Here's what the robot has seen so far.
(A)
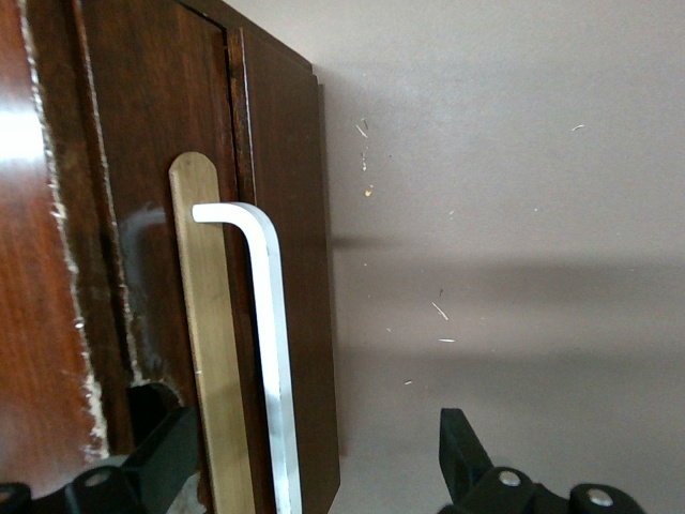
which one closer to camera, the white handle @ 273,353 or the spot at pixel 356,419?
the white handle @ 273,353

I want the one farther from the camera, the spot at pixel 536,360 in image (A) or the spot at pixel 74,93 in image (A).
the spot at pixel 536,360 in image (A)

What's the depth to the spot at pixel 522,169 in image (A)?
10.7 inches

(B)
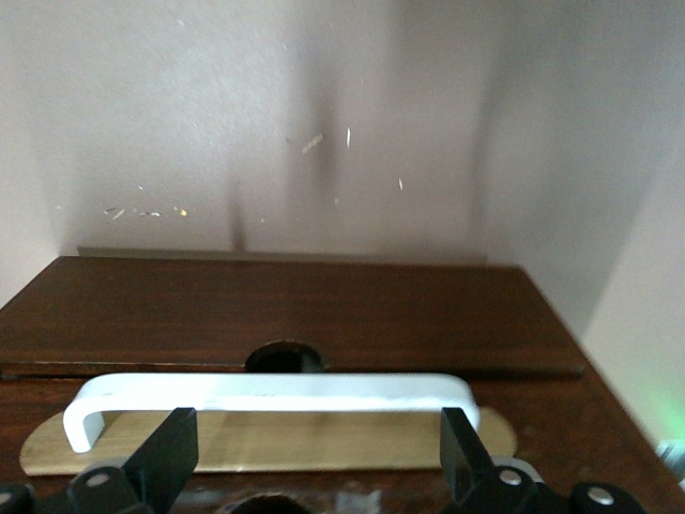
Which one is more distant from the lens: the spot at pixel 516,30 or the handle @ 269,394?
the spot at pixel 516,30

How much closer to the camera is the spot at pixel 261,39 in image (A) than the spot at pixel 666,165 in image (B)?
2.6 inches

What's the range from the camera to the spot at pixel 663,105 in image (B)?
10.3 inches

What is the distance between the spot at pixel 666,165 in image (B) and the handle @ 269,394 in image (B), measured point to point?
11.8 inches

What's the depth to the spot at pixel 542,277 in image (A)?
11.0 inches

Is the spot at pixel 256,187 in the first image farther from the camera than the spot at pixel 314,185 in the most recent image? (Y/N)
N

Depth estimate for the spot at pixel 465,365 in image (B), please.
8.6 inches

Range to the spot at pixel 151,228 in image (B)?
11.4 inches

